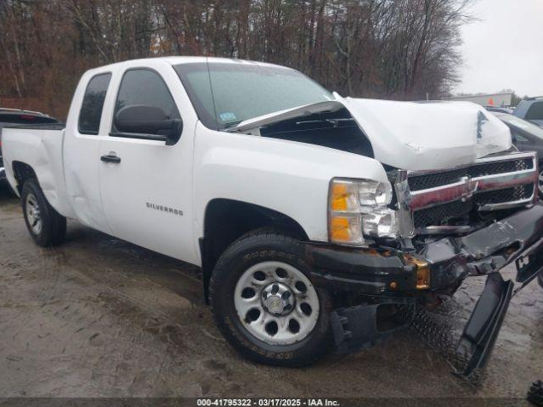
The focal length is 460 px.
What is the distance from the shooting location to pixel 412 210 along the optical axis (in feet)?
8.67

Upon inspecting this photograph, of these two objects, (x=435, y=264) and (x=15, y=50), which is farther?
(x=15, y=50)

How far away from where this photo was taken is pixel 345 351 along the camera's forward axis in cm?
251

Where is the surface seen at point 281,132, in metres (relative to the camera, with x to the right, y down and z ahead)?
(0.07, -0.49, 3.17)

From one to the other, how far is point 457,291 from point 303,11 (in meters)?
16.5

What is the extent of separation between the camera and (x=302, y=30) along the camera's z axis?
18.4m

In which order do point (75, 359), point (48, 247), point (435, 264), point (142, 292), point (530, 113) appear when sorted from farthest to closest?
point (530, 113) → point (48, 247) → point (142, 292) → point (75, 359) → point (435, 264)

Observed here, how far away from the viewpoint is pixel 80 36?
18.6 metres

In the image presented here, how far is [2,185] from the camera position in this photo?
8.36m

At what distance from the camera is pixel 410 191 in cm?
266

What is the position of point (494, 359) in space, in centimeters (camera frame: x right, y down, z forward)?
(149, 104, 307)

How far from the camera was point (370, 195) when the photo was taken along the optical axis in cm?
247

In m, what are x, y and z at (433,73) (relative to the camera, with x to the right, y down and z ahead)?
(11.66, -9.36, 33.01)

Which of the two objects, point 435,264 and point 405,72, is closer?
point 435,264

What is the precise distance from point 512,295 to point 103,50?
18.4 meters

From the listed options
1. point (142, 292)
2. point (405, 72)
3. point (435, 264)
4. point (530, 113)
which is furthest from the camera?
point (405, 72)

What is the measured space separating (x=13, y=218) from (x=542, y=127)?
9.86m

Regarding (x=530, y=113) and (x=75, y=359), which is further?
(x=530, y=113)

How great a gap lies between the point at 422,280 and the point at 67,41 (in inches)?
779

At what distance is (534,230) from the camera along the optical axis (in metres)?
2.98

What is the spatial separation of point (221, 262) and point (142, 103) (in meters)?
1.60

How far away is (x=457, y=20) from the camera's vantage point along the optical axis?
22.6m

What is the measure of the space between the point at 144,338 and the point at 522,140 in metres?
7.85
